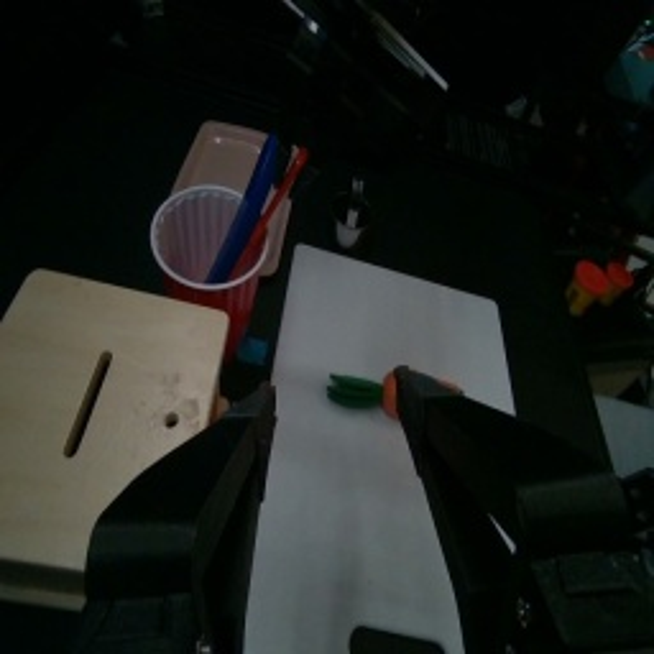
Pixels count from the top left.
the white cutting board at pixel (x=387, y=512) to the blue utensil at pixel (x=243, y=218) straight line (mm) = 233
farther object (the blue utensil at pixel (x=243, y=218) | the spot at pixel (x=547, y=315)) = spot at pixel (x=547, y=315)
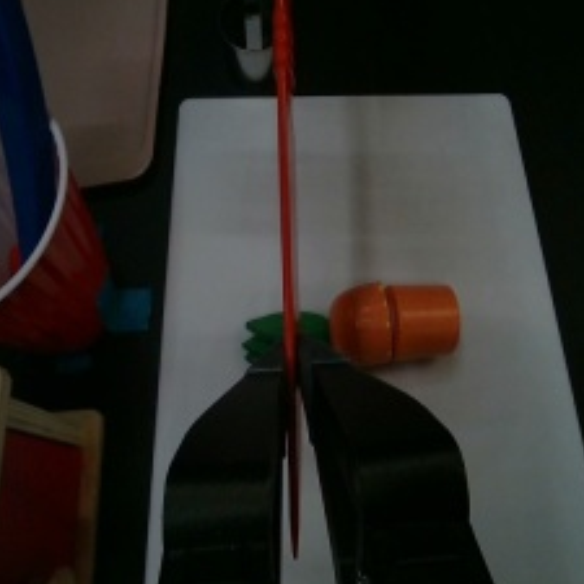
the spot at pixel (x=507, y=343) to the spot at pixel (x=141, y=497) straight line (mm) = 255
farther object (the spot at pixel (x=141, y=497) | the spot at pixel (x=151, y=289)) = spot at pixel (x=151, y=289)
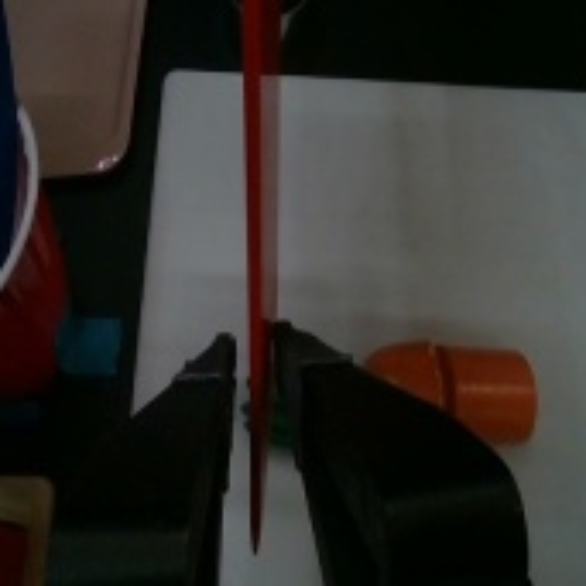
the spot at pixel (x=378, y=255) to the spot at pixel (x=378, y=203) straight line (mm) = 25
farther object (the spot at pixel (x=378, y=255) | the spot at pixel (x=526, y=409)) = spot at pixel (x=378, y=255)
